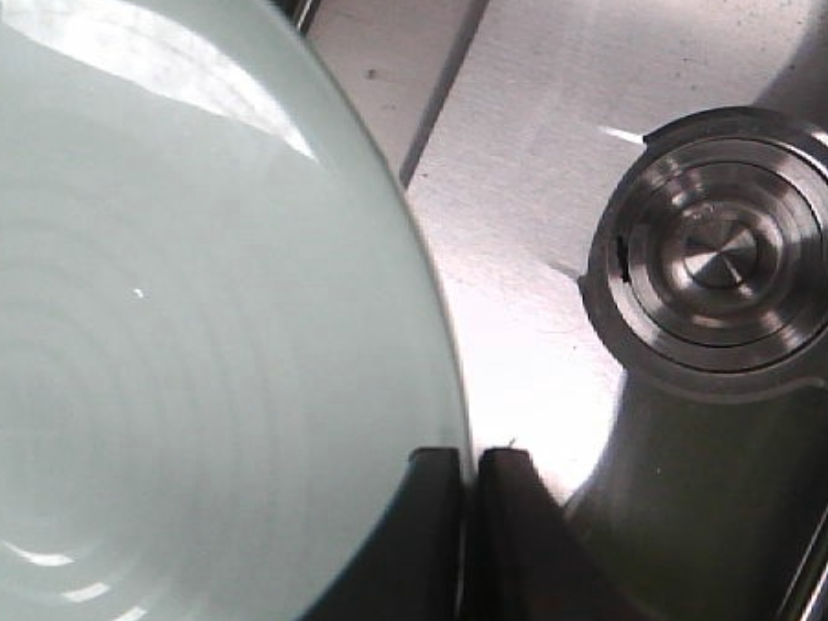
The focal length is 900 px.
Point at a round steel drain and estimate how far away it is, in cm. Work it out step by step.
Position in the image: (728, 235)
Endpoints: (669, 384), (786, 117)
Span in pixels = sqrt((786 - 669)**2 + (384 - 117)**2) = 292 px
Actual span ~ 13.3 cm
Distance = focal length * actual span / span in pixels = 900 * 13.3 / 292 = 41.0 cm
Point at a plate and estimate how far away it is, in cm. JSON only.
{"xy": [171, 354], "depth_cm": 14.4}
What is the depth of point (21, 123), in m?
0.149
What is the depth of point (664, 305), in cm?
42.8
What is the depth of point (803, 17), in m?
0.421
